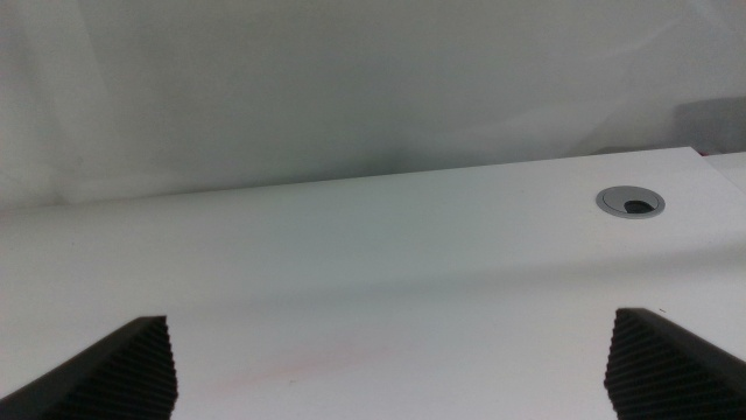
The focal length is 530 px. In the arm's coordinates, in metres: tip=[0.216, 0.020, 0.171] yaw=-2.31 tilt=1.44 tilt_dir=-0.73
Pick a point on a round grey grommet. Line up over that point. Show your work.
Round grey grommet: at (627, 202)
Going straight down, the gripper lands: below the picture
Gap right in the picture ~ 0.210 m
Gap up in the picture ~ 0.337 m
Picture right, in the arm's axes = (cos(yaw), sin(yaw)) = (cos(-2.31), sin(-2.31)) = (-0.674, -0.739)
Picture up, in the arm's axes = (-sin(yaw), cos(yaw)) = (0.739, -0.674)
Move = gap right * picture right + gap up * picture up = 0.210 * (-0.674, -0.739) + 0.337 * (0.739, -0.674) = (0.108, -0.382) m
New position = tip + move = (0.216, 0.020) + (0.108, -0.382) = (0.324, -0.362) m
Distance to move = sqrt(0.108**2 + (-0.382)**2) = 0.397 m
Already lined up (within 0.02 m)? 0.397 >= 0.02, so no
